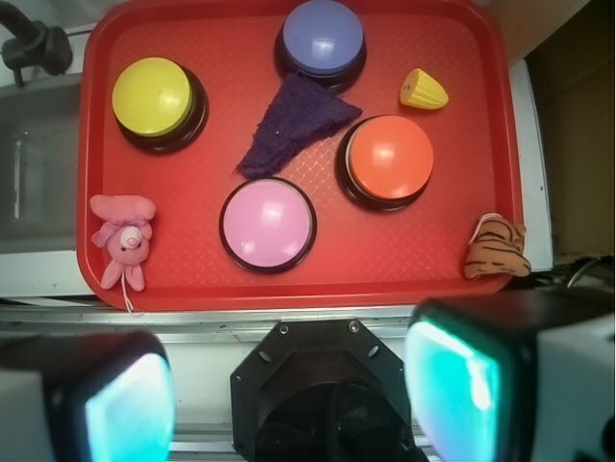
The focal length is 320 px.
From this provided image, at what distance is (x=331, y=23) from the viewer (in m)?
0.26

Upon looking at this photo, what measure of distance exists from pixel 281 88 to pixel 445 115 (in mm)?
155

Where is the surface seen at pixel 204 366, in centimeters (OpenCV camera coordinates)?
(-7.9, 11.7, 28.0)

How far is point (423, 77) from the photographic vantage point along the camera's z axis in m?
0.26

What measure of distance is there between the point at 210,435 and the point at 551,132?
1.422 feet

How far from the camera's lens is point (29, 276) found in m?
0.29

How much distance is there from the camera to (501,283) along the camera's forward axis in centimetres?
27.0

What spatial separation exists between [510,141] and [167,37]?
33.9cm

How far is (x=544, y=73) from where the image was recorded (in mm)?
293

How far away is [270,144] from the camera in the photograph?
0.27 m

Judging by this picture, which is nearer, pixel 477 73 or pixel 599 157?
pixel 599 157

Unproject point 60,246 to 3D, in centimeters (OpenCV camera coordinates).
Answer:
(-21.9, 1.1, 28.8)

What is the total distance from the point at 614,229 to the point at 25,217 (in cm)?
53.3

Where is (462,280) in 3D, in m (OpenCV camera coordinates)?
(0.154, 0.041, 0.282)

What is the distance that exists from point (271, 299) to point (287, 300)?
0.01m

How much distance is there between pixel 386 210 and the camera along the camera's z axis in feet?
0.91

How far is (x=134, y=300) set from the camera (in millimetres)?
270

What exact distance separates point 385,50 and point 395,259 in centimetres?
19.8

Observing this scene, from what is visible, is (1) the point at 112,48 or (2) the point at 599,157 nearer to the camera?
(2) the point at 599,157

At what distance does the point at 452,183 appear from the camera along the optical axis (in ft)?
0.95
